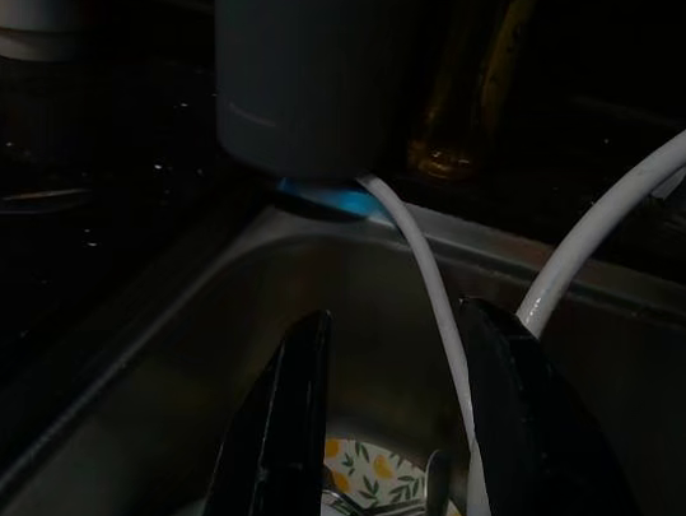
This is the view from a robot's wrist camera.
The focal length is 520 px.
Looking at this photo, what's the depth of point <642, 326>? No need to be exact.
Point <642, 326> has a depth from the camera of 25 cm.
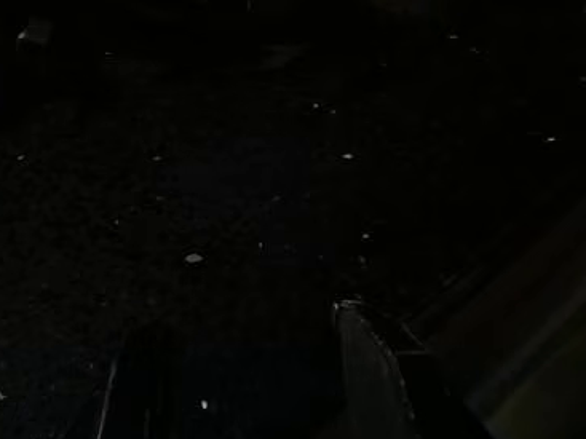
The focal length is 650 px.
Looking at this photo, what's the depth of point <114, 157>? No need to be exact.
Point <114, 157> has a depth from the camera of 20 cm.
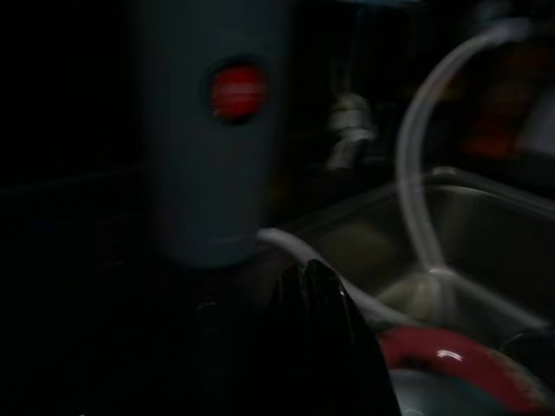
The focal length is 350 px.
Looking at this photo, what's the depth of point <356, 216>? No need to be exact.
Point <356, 216> has a depth from the camera of 46 cm.
